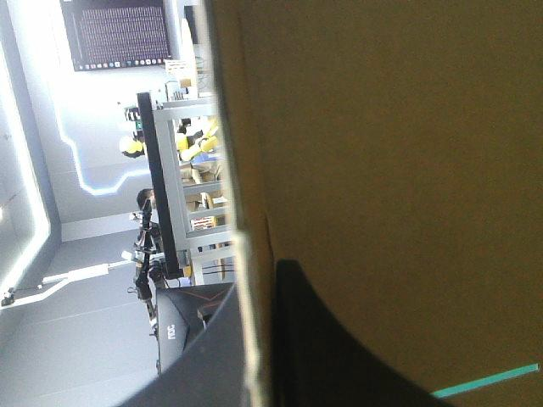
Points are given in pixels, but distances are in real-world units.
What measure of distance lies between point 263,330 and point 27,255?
481.5 cm

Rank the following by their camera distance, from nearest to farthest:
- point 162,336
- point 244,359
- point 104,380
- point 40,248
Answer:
point 244,359, point 162,336, point 104,380, point 40,248

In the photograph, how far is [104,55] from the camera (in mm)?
4829

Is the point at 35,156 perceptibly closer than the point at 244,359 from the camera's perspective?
No

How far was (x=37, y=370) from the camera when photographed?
3.175m

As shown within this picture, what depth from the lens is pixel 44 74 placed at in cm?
457.6

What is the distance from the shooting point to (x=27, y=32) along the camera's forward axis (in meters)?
4.493

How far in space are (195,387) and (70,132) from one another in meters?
5.154

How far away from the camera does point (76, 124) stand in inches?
185.56

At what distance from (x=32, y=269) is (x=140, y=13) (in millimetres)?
3038

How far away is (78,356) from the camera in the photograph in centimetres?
328.7

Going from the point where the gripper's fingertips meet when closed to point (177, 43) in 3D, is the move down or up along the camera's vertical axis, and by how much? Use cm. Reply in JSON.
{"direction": "up", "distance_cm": 171.4}

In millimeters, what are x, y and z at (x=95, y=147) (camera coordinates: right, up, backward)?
(-1960, 395, -4793)

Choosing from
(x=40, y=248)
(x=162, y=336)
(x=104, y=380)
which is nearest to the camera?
(x=162, y=336)

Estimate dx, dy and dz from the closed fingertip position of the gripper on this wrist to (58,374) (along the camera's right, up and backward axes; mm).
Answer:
(-1550, -1392, -3021)

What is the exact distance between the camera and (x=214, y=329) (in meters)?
0.082

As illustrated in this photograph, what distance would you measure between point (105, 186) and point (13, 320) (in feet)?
5.549

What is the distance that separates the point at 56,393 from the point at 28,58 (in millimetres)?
3370

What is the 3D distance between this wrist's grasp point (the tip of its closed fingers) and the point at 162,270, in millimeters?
1875

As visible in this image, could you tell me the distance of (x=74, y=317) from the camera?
143.48 inches

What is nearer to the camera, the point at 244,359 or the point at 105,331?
the point at 244,359

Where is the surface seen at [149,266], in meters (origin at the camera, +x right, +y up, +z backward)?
(-0.532, -0.379, -1.893)

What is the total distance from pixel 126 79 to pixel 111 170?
1.072 meters

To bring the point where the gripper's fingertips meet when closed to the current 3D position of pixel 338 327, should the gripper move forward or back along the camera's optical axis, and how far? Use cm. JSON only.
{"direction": "back", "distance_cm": 3.8}

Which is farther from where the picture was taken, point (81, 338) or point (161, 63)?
point (161, 63)

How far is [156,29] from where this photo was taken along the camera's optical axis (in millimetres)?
4988

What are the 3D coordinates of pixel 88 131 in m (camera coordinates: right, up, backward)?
(-2.019, 0.583, -4.756)
